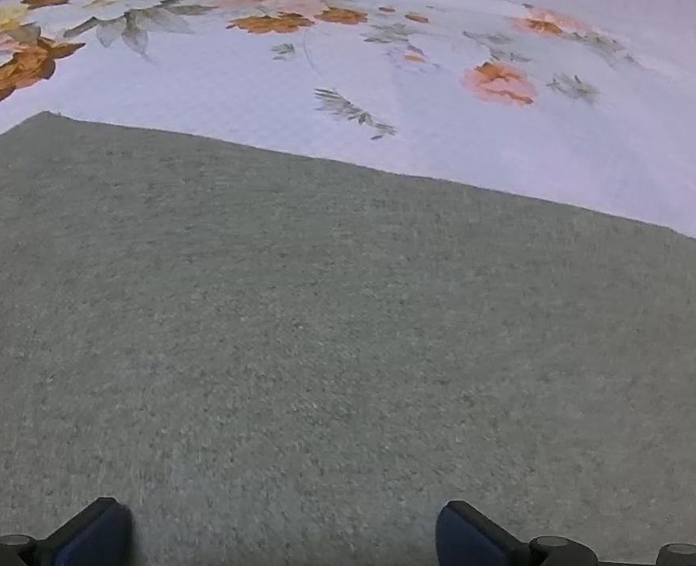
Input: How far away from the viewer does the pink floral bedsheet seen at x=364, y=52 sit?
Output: The depth is 40.5 cm.
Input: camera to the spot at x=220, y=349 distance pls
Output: Roughly 18.5 cm from the viewpoint.
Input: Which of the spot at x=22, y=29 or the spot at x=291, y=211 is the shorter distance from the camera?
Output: It's the spot at x=291, y=211.
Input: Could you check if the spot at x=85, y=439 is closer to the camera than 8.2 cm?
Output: no
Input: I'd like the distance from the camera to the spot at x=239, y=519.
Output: That's 14.6 cm.
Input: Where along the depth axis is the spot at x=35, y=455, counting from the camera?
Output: Close to 14.8 cm.
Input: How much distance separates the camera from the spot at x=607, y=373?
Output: 20.1 cm, roughly.
